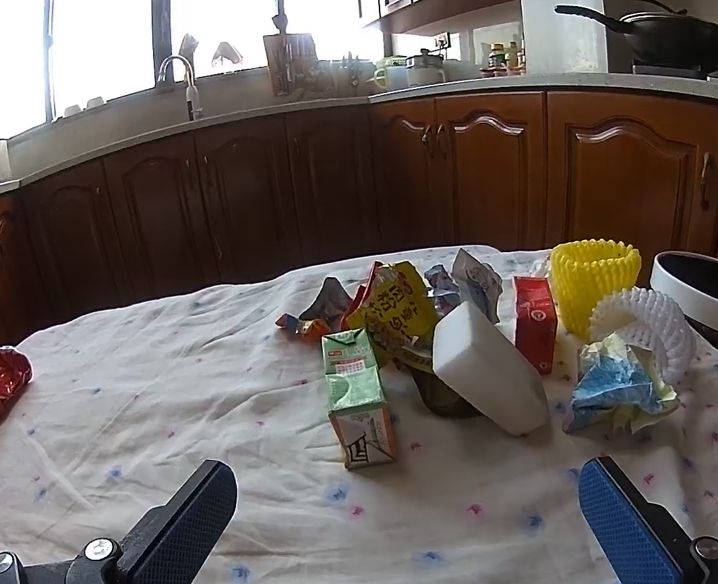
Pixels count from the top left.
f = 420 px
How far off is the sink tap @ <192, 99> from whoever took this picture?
~163.9 cm.
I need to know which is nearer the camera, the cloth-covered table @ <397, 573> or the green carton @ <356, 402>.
The cloth-covered table.
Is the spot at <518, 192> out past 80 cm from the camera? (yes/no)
Yes.
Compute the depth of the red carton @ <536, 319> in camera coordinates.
~27.4 cm.
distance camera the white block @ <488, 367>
~21.2 cm.
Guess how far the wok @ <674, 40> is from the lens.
~62.3 cm.
